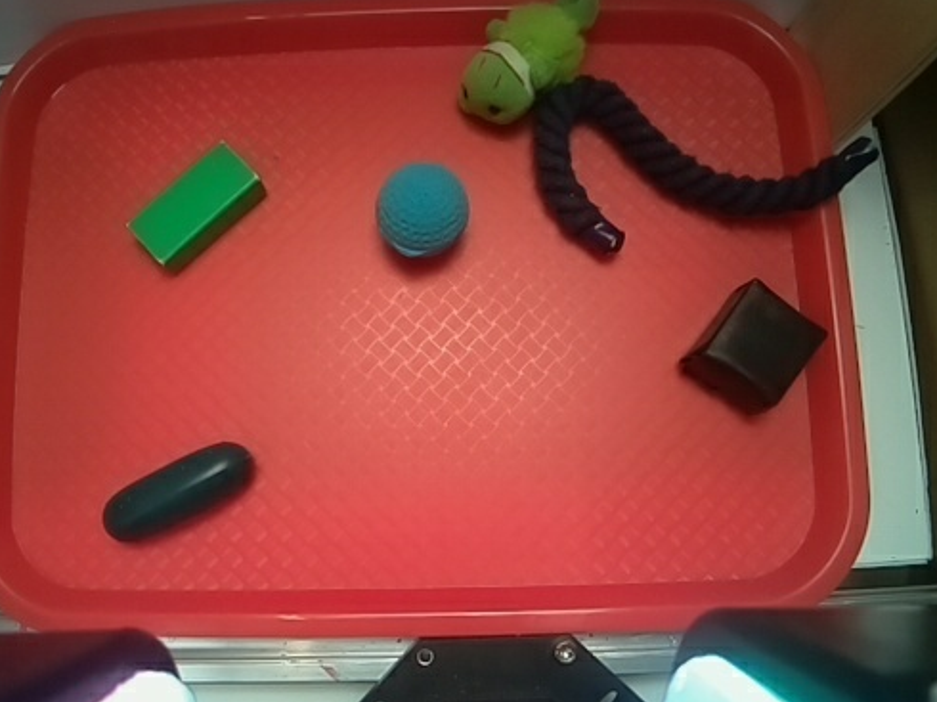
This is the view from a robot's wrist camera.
the blue ball real width	39 millimeters
red tray (x, y)	(406, 528)
